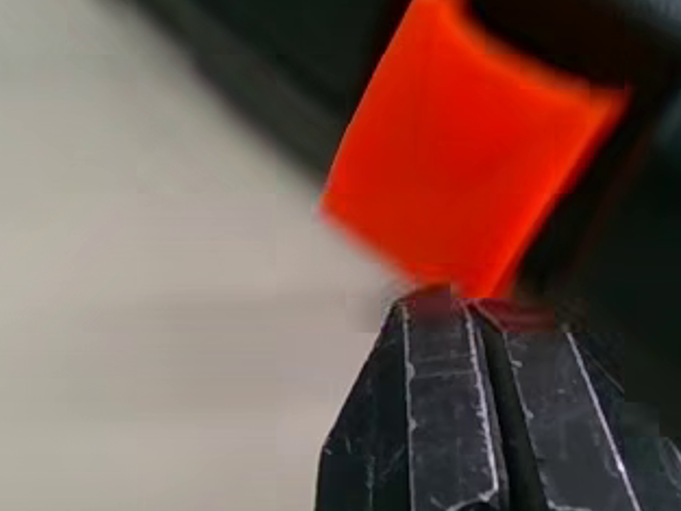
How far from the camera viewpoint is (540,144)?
100 millimetres

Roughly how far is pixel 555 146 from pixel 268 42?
49 millimetres

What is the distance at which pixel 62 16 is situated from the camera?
170mm

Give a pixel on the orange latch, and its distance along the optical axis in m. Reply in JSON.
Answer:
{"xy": [473, 166], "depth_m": 0.107}

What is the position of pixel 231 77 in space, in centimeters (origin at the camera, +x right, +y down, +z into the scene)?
(-1.9, -3.1, 15.2)

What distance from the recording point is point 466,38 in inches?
4.06

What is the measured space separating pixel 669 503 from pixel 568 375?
21 mm

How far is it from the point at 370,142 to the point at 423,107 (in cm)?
1.0

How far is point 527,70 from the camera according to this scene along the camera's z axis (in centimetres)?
10.2

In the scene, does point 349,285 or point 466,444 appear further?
point 349,285

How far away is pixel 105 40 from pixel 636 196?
109 mm

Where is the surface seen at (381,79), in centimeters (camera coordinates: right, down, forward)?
(0.5, -2.3, 11.1)

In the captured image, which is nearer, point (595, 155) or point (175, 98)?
point (595, 155)

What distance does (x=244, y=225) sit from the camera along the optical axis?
0.476 ft

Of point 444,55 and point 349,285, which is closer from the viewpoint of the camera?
point 444,55

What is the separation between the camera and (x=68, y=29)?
0.168 m

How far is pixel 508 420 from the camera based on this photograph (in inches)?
2.90

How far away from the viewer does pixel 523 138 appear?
0.332 ft
